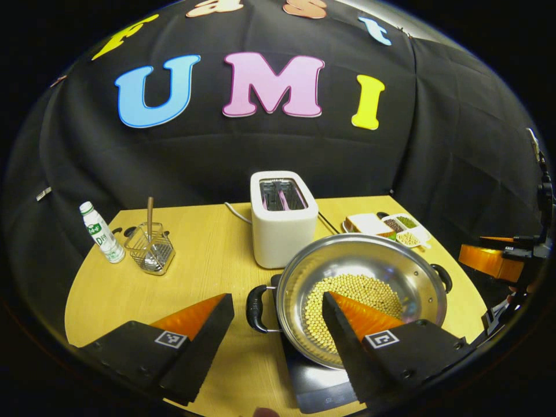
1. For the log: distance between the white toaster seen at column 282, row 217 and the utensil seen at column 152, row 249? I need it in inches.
Roughly 11.7 in.
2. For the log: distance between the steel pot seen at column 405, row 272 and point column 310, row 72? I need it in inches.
Roughly 28.4 in.
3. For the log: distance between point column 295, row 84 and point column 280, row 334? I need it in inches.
Roughly 30.6 in.
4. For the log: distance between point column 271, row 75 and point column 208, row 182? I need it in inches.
Roughly 20.0 in.
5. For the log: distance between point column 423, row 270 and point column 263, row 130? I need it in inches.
Roughly 25.4 in.
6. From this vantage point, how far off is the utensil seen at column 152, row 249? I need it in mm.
Depth: 333 mm.
